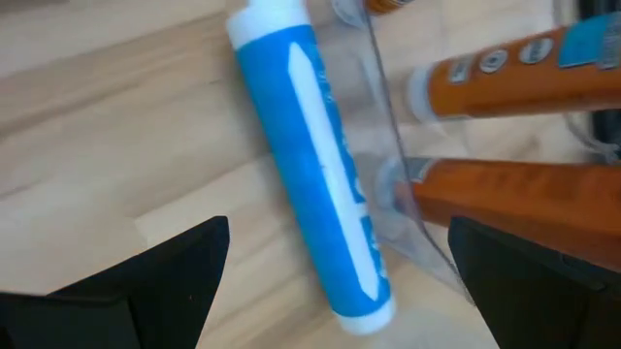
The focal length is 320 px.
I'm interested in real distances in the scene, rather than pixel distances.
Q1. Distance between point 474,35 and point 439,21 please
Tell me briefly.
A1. Estimated: 0.050 m.

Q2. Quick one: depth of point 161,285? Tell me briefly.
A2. Around 0.067 m.

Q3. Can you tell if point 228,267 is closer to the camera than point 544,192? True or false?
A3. False.

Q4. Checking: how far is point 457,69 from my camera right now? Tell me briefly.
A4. Estimated at 0.217 m.

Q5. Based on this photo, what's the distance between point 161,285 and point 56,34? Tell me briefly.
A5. Best guess: 0.160 m.

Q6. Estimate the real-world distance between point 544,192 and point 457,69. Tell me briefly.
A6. Looks like 0.109 m.

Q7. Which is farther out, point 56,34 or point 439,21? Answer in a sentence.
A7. My answer is point 439,21.

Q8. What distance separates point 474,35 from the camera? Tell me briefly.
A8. Close to 0.297 m.

